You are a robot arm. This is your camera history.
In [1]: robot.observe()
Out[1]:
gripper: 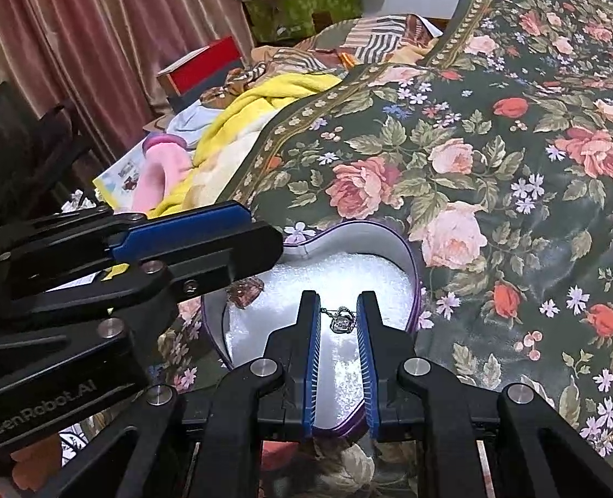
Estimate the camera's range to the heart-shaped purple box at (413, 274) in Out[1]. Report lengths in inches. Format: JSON {"estimate_in": 5.7}
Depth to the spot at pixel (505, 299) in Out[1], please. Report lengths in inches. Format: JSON {"estimate_in": 5.9}
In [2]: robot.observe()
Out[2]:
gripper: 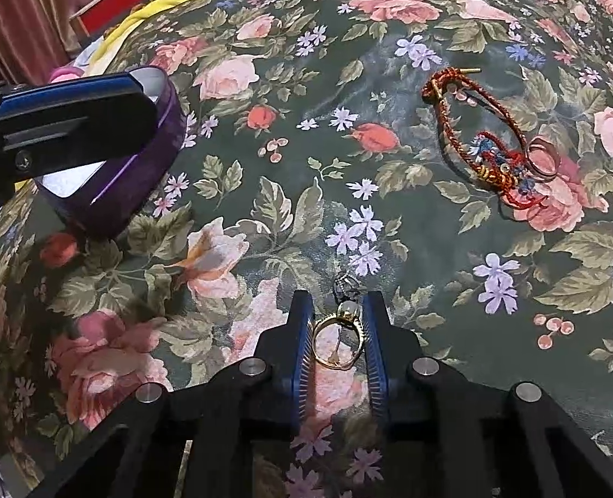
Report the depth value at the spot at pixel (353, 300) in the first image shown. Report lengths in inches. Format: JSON {"estimate_in": 6.0}
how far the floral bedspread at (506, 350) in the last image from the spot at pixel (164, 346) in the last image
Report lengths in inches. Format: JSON {"estimate_in": 5.0}
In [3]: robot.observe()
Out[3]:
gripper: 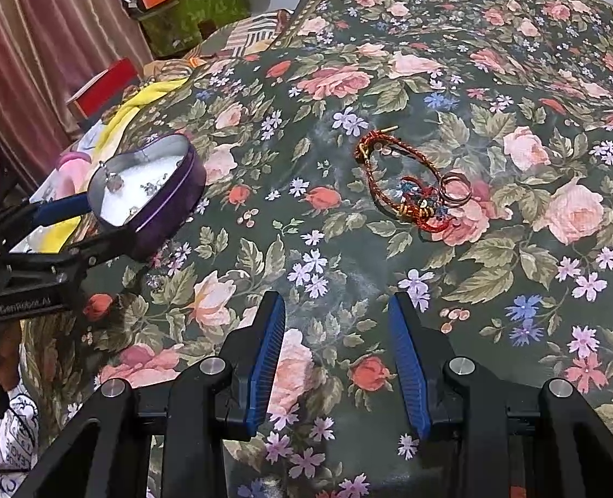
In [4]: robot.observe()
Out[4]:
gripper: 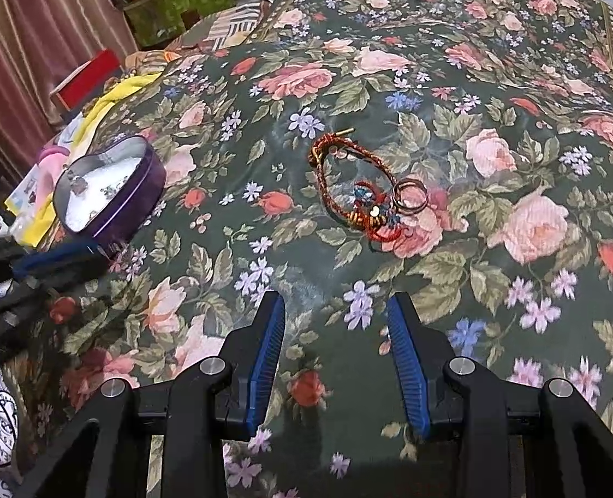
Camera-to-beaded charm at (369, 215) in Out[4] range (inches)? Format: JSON {"estimate_in": 7.7}
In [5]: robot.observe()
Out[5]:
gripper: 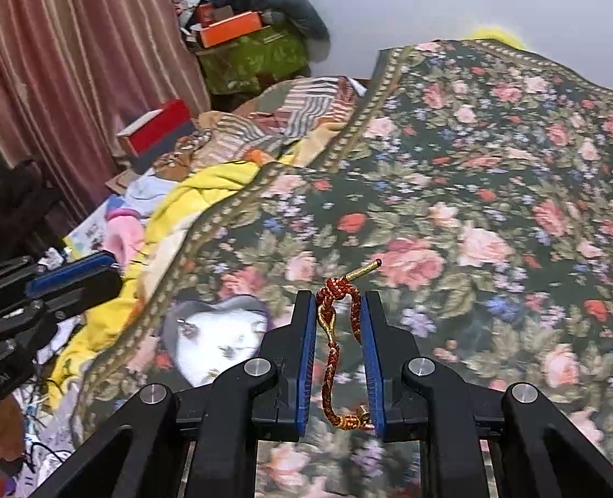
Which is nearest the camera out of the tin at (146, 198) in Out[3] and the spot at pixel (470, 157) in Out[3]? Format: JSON {"estimate": "spot at pixel (470, 157) in Out[3]"}
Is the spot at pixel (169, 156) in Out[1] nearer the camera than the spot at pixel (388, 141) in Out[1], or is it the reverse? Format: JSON {"estimate": "spot at pixel (388, 141) in Out[1]"}
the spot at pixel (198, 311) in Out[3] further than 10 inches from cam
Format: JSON {"estimate": false}
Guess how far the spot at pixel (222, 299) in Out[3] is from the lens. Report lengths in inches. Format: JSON {"estimate_in": 7.7}
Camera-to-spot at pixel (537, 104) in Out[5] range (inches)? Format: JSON {"estimate_in": 20.2}
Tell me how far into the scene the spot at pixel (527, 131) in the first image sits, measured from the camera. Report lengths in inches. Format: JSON {"estimate_in": 7.4}
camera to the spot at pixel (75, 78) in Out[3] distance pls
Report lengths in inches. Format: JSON {"estimate_in": 51.3}
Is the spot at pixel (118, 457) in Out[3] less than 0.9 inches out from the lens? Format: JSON {"estimate": false}
